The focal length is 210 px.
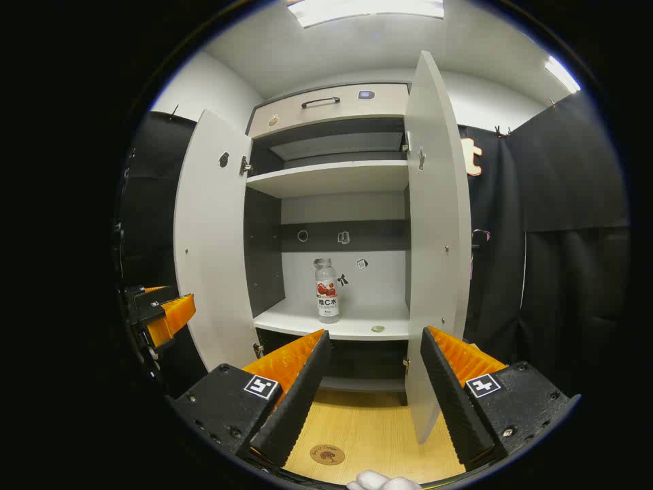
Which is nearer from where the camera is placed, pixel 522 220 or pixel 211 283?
pixel 211 283

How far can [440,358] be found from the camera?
8.5 centimetres

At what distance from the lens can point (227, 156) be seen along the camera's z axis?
481mm

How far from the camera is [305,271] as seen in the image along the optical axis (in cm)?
84.4

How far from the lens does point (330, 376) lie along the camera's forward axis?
563 mm

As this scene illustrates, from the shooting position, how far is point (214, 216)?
472 mm

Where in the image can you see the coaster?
[328,454]

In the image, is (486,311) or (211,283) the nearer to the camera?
(211,283)

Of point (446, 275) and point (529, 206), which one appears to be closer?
point (446, 275)

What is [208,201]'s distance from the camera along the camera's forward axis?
1.459 ft

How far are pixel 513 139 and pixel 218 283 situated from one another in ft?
5.698

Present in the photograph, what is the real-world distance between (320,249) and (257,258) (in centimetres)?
26.6

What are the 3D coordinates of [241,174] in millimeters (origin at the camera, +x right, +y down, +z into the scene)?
(-281, -251, 562)

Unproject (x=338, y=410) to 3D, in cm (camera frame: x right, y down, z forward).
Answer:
(-0.6, 56.9, 42.5)

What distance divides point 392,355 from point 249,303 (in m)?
0.558

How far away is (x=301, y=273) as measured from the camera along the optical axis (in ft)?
2.784

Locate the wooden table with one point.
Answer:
[370, 429]

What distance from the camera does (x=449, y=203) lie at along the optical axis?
212 mm

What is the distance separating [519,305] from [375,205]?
1.128 m
